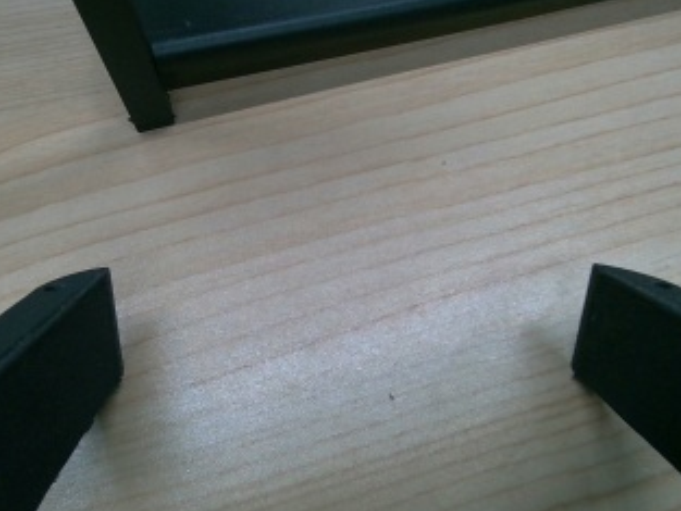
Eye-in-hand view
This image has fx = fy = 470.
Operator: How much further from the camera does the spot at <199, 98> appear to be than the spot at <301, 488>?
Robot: The additional distance from the camera to the spot at <199, 98>, beyond the spot at <301, 488>, is 3.6 cm.
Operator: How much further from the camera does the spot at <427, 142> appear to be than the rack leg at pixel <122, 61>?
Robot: The additional distance from the camera to the spot at <427, 142>, beyond the rack leg at pixel <122, 61>, is 2.4 cm.
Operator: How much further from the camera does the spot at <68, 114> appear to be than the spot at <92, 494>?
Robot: The additional distance from the camera to the spot at <68, 114>, beyond the spot at <92, 494>, is 3.5 cm.
